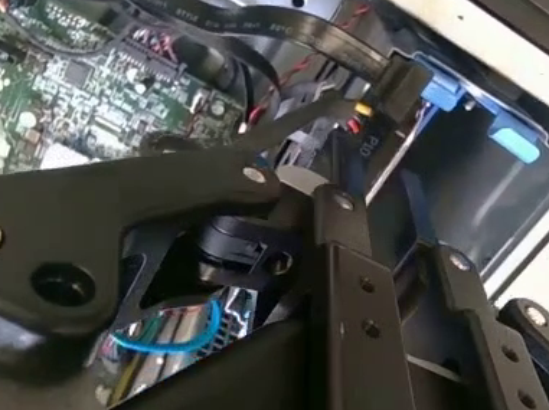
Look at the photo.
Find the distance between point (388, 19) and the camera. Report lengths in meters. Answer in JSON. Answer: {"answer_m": 0.169}
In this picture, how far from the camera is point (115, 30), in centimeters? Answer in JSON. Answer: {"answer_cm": 30.4}
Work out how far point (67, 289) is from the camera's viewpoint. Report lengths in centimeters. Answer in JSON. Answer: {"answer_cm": 7.7}
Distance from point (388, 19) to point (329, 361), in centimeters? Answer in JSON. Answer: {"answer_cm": 12.3}
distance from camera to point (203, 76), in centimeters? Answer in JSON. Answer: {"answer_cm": 31.4}
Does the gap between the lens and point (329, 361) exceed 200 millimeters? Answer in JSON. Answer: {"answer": false}
